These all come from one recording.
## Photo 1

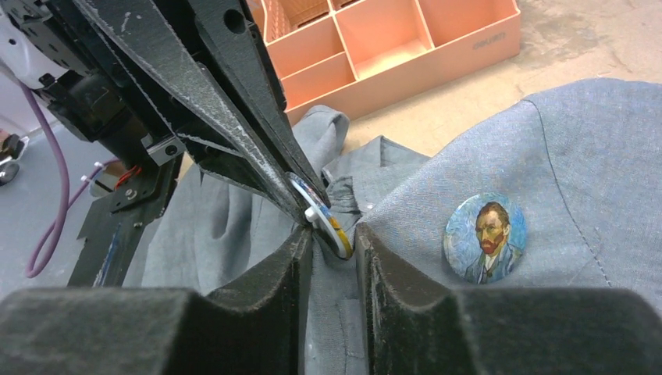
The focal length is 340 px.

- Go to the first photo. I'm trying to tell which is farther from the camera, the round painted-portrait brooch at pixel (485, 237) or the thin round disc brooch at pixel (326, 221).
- the round painted-portrait brooch
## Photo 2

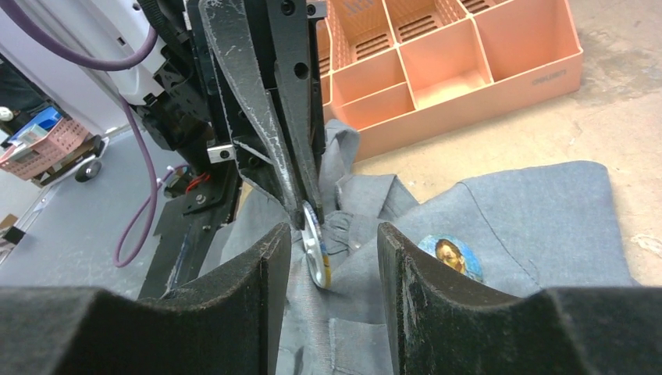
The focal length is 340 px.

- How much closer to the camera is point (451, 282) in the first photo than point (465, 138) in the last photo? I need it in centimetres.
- 19.2 centimetres
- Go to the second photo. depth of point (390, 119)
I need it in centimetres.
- 37.0 centimetres
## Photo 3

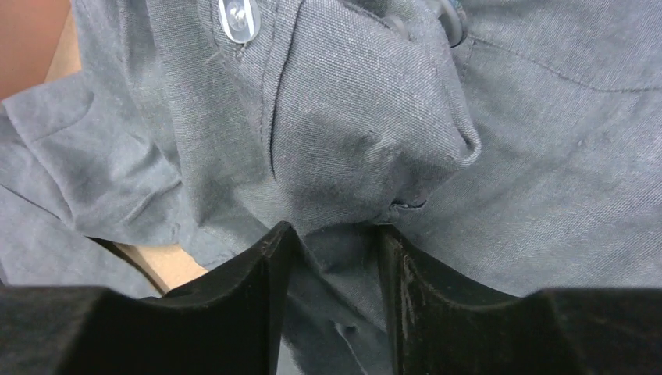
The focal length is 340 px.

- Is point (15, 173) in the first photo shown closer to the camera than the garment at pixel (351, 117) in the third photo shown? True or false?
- false
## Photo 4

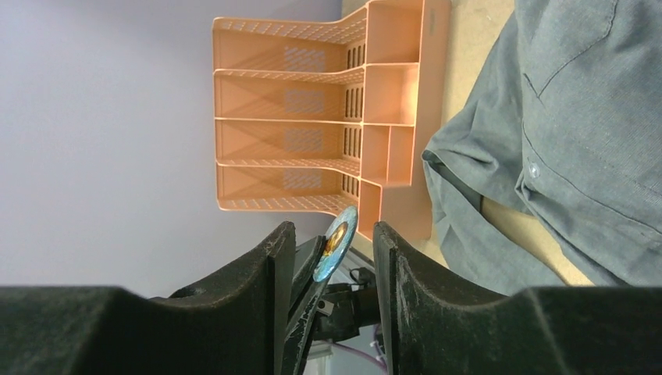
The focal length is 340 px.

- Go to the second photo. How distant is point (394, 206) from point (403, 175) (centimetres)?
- 6.6 centimetres
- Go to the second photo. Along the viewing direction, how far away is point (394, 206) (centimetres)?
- 31.4 centimetres
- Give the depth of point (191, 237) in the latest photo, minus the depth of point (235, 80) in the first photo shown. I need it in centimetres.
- 61.4 centimetres
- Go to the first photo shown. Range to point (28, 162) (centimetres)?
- 64.0 centimetres
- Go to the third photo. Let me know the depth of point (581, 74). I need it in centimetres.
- 11.8 centimetres
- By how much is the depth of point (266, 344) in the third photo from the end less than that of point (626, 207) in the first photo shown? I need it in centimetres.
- 9.5 centimetres
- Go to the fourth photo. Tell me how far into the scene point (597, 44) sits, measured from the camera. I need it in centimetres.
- 18.0 centimetres
